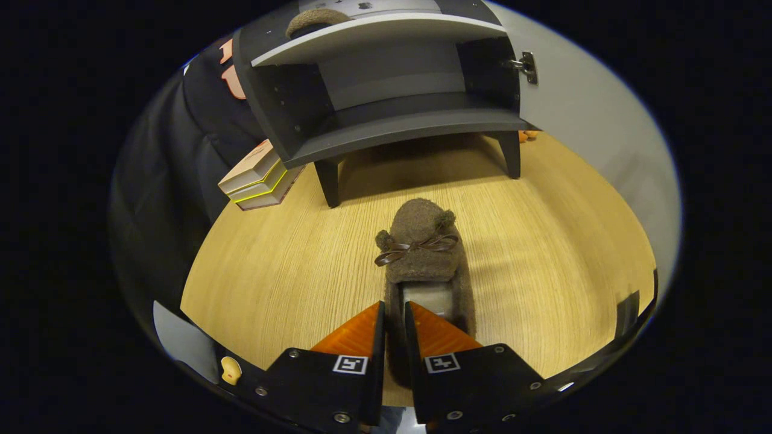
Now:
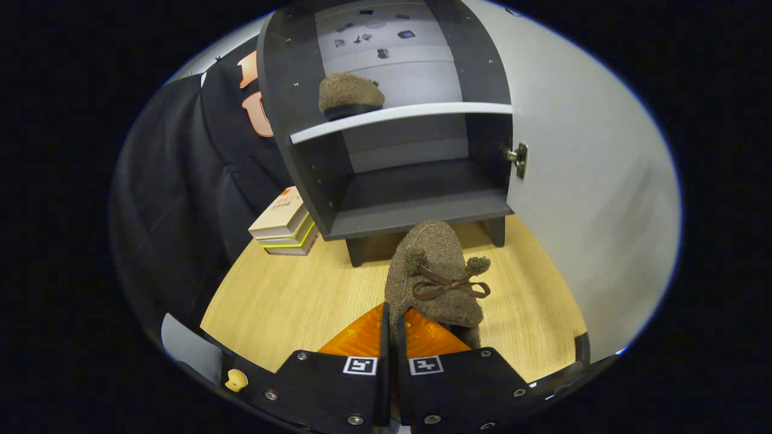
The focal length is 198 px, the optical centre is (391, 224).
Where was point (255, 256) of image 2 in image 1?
[229, 216]
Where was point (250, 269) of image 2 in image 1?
[224, 232]
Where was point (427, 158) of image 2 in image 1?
[418, 90]
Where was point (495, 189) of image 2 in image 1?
[503, 109]
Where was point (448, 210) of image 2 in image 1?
[444, 120]
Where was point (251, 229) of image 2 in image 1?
[220, 184]
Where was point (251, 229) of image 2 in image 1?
[220, 183]
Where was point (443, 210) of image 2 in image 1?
[438, 120]
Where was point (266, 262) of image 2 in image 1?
[239, 220]
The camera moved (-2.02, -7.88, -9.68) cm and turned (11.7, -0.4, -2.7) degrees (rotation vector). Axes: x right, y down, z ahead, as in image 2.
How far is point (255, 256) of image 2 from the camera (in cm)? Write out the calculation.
Same point in image 1: (229, 216)
Lens distortion: too large to triangulate
Estimated depth ≈ 54.9 cm
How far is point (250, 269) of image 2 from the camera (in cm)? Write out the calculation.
Same point in image 1: (224, 232)
Lens distortion: too large to triangulate
Estimated depth ≈ 49.3 cm
